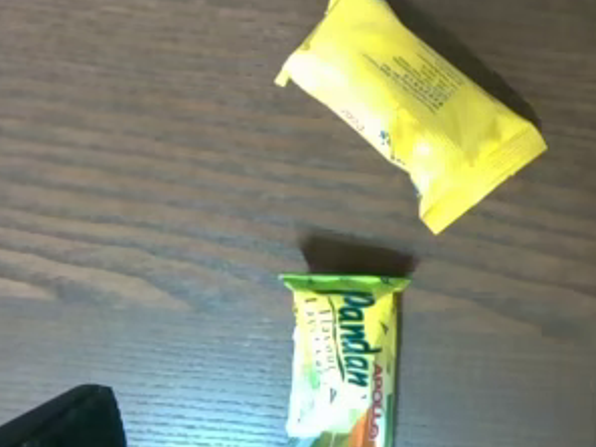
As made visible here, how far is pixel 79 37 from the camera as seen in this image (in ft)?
1.054

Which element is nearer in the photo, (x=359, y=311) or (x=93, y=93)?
(x=359, y=311)

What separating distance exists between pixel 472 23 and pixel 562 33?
4.4 cm

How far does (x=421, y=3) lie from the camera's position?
0.302 meters

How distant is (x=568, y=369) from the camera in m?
0.290

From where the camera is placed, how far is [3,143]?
324 mm

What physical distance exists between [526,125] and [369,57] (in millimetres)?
75

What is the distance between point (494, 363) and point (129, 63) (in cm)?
21.8

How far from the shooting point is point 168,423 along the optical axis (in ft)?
1.022

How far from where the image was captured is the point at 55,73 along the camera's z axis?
32.2cm

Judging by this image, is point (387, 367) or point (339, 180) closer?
point (387, 367)

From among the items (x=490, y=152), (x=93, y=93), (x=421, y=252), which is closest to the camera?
(x=490, y=152)

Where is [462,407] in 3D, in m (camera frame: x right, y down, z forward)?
(0.076, 0.085, 0.295)

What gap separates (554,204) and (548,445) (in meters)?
0.112

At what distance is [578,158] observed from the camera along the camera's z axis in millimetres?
291

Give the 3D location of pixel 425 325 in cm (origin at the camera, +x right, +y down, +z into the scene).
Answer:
(6.0, 4.7, 29.8)

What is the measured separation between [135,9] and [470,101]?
16.3 centimetres

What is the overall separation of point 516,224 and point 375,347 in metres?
0.088

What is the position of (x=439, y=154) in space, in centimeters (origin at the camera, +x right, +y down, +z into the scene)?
(6.0, -2.9, 27.0)

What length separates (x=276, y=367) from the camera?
0.306 m

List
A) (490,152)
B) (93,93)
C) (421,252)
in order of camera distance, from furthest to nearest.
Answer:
(93,93) > (421,252) > (490,152)

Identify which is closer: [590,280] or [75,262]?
[590,280]

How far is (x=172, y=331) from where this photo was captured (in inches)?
12.30
